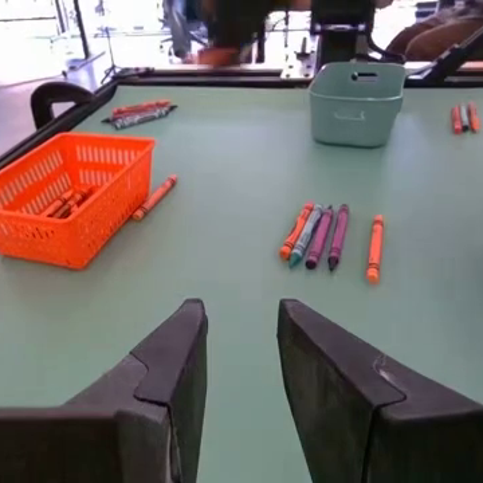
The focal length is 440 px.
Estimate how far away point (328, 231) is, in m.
0.361
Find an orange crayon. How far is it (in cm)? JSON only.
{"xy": [285, 252], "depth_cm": 33.5}
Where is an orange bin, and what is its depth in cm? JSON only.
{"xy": [99, 161], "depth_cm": 43.3}
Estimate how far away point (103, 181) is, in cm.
44.2
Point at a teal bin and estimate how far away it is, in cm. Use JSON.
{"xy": [350, 81], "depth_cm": 58.2}
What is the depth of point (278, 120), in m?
0.583
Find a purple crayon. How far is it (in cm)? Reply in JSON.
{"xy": [314, 254], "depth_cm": 33.1}
